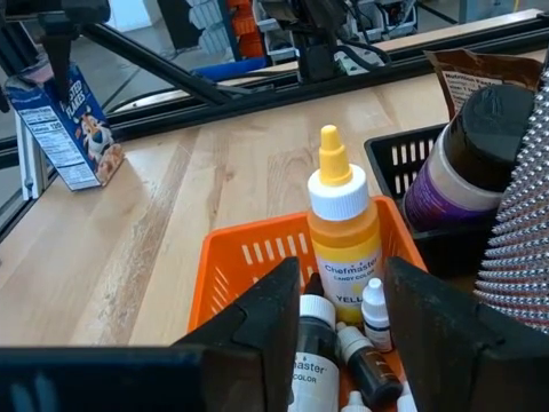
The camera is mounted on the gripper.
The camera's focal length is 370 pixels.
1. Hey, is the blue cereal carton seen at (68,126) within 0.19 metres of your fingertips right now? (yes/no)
No
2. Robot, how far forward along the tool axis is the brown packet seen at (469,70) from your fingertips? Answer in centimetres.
12.3 centimetres
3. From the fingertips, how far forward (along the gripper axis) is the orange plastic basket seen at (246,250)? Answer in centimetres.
10.8 centimetres
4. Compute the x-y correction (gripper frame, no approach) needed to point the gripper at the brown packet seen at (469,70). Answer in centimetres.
8.1 centimetres to the right; 5.6 centimetres up
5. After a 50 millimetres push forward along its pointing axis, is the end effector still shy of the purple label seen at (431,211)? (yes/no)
Yes
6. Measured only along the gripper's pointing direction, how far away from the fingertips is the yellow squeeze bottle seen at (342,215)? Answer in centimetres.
5.9 centimetres
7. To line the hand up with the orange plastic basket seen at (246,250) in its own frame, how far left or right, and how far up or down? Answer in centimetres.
4.6 centimetres to the left; 4.7 centimetres down
